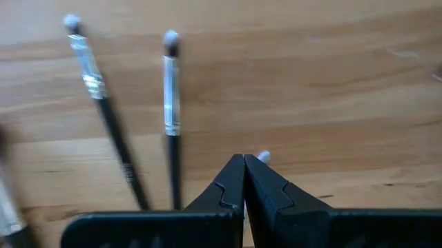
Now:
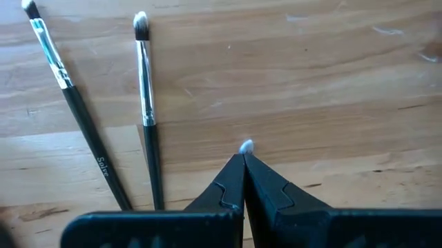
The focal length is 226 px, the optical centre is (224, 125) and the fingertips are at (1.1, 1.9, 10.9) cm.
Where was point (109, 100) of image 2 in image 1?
[137, 110]
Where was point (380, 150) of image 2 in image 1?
[392, 164]
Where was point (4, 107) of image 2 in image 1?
[39, 114]
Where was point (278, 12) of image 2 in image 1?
[301, 34]
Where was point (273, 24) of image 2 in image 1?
[295, 44]
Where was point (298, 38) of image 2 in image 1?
[316, 57]
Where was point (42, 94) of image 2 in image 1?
[76, 103]
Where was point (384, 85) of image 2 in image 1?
[396, 103]
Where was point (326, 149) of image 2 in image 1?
[339, 162]
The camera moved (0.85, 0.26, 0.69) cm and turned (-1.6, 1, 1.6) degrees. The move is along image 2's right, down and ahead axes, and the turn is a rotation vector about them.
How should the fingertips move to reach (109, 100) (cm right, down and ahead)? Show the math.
Same point in image 1: (137, 110)
Lens distortion: small
With the camera's turn undone = (137, 110) rotated by (1.6, -1, -1.6) degrees = (132, 106)
Shift in x = 132 − 109 = 23 px
Pixels from centre = 132 − 224 = -92 px
Depth = (focal length × move right − pixels from centre × move ahead) / shift = (226 × 0.85 − (-92) × 0.69) / 23 = (192.1 − (-63.48)) / 23 = 255.58 / 23 = 11.1 cm
Right of the camera = (x − centre x) × depth / focal length = (109 − 224) × 11.1 / 226 = -5.6 cm
Down from the camera = (y − centre y) × depth / focal length = (100 − 125) × 11.1 / 226 = -1.2 cm
From the fingertips = (right, down, depth) − fingertips = (-5.6, -1.2, 11.1) − (1.1, 1.9, 10.9) = (-6.7, -3.1, 0.2) cm
Would closing now pinch that exact spot? no
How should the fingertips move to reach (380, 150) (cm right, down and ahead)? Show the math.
Same point in image 1: (392, 164)
Lens distortion: small
With the camera's turn undone = (392, 164) rotated by (1.6, -1, -1.6) degrees = (386, 153)
Shift in x = 386 − 380 = 6 px, too small to triangulate
Estimated depth ≈ 12.7 cm
Right of the camera ≈ 8.9 cm
Down from the camera ≈ 1.5 cm
From the fingertips = (right, down, depth) − fingertips = (8.9, 1.5, 12.7) − (1.1, 1.9, 10.9) = (7.8, -0.4, 1.8) cm
Would closing now pinch that exact spot? no
